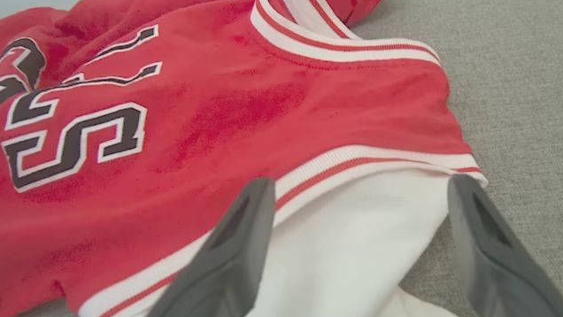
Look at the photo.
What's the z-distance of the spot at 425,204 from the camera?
144 millimeters
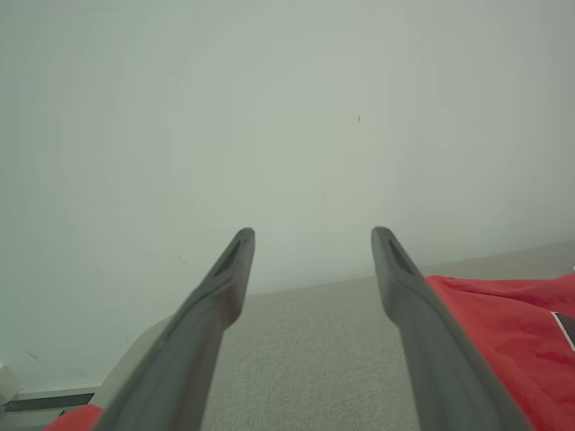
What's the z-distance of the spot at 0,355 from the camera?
742 millimeters
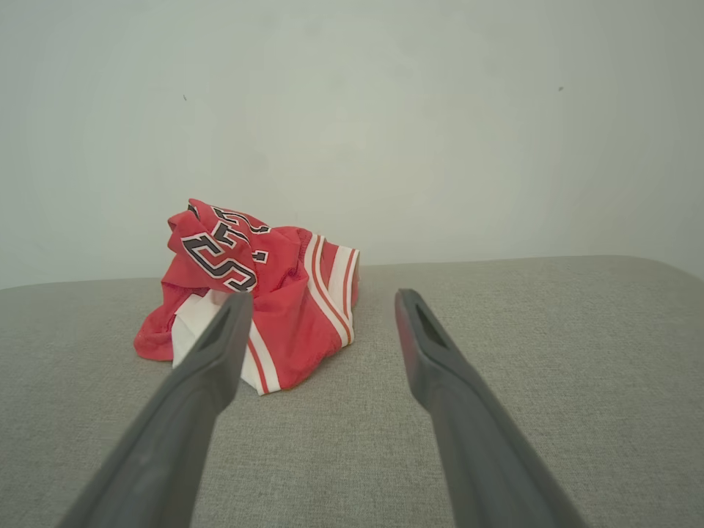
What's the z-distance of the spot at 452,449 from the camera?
69 millimeters
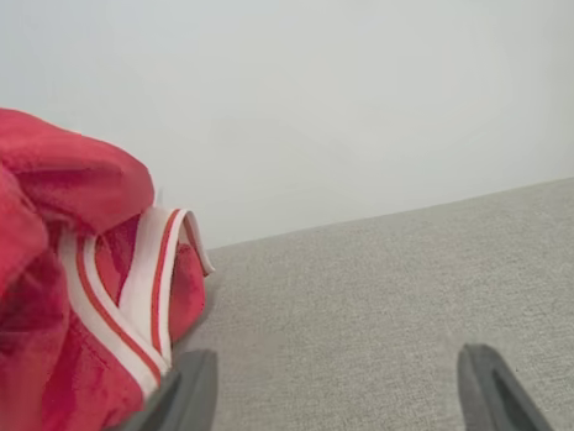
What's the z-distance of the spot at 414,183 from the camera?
598 millimeters
